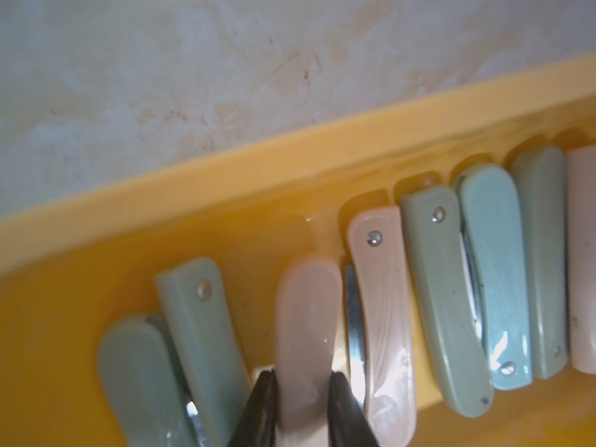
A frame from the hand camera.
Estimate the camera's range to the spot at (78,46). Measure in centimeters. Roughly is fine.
8 centimeters
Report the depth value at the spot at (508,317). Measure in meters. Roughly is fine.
0.11 meters
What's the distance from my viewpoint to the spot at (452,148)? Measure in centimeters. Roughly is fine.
10 centimeters
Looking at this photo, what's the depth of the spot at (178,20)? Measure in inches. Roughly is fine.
3 inches
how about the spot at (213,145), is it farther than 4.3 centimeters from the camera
yes
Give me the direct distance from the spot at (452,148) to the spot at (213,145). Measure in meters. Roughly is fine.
0.09 meters
